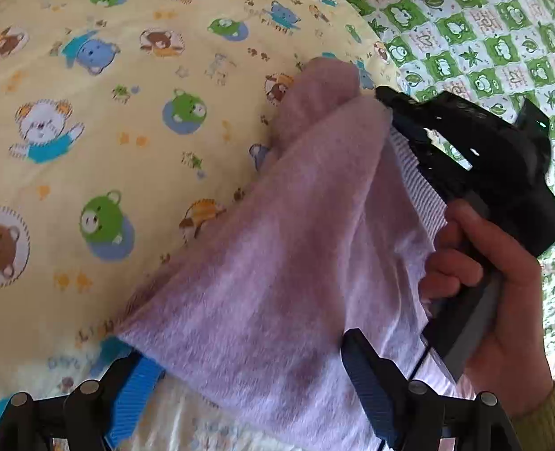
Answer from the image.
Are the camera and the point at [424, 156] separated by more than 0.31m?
No.

